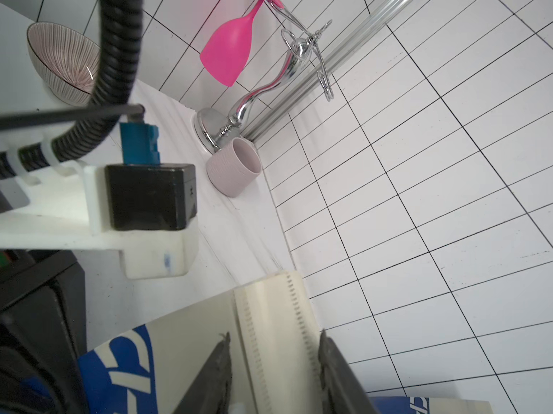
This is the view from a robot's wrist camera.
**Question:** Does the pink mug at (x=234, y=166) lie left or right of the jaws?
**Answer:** Left.

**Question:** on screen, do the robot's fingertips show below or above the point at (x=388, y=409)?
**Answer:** Above.

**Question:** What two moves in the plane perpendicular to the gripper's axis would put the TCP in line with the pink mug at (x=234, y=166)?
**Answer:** 0.086 metres to the left / 0.051 metres down.

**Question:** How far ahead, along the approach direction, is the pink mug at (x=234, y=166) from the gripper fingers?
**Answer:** 0.426 metres.

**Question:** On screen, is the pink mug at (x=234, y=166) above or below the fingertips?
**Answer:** Above.

